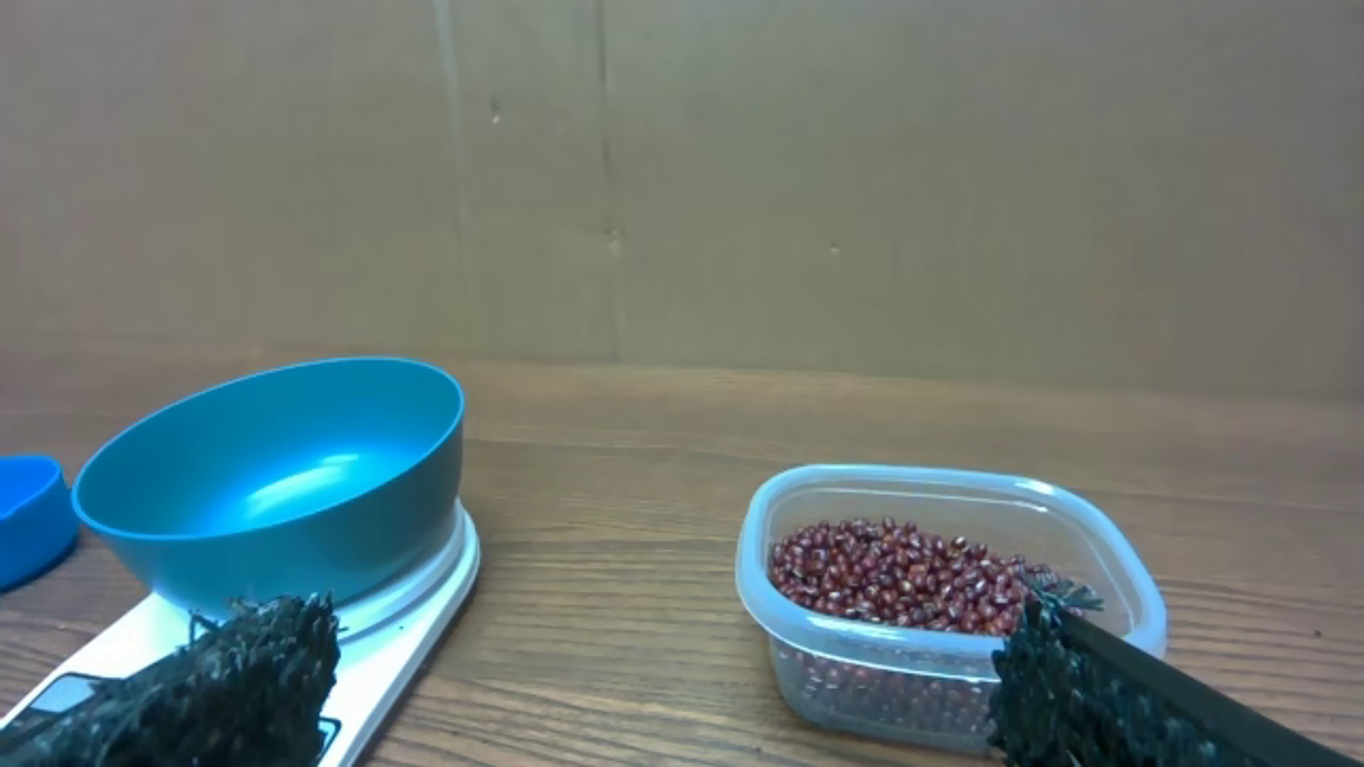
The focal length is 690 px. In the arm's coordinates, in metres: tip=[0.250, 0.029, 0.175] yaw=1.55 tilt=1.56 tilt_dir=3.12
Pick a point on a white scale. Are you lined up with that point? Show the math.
White scale: at (406, 608)
Spot straight below the gripper: below the image
Gap right in the image ≈ -0.133 m
Gap up in the image ≈ 0.177 m
Image right, in the arm's axes = (cos(yaw), sin(yaw)) = (cos(1.55), sin(1.55)) = (0.021, 1.000)
Image up, in the arm's axes = (-sin(yaw), cos(yaw)) = (-1.000, 0.021)
Move = gap right × image right + gap up × image up = -0.133 × (0.021, 1.000) + 0.177 × (-1.000, 0.021) = (-0.180, -0.129) m
Target = tip + move = (0.250, 0.029) + (-0.180, -0.129) = (0.070, -0.100) m
Distance to move = √((-0.180)² + (-0.129)²) = 0.221 m
Lined up (within 0.02 m)? 0.221 ≥ 0.02, so no
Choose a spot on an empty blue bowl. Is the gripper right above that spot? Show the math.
Empty blue bowl: at (273, 480)
Spot straight below the gripper: below the image
Gap right in the image ≈ -0.232 m
Gap up in the image ≈ 0.256 m
Image right, in the arm's axes = (cos(yaw), sin(yaw)) = (cos(1.55), sin(1.55)) = (0.021, 1.000)
Image up, in the arm's axes = (-sin(yaw), cos(yaw)) = (-1.000, 0.021)
Move = gap right × image right + gap up × image up = -0.232 × (0.021, 1.000) + 0.256 × (-1.000, 0.021) = (-0.261, -0.227) m
Target = tip + move = (0.250, 0.029) + (-0.261, -0.227) = (-0.011, -0.198) m
Distance to move = √((-0.261)² + (-0.227)²) = 0.346 m
Lined up (within 0.02 m)? 0.346 ≥ 0.02, so no
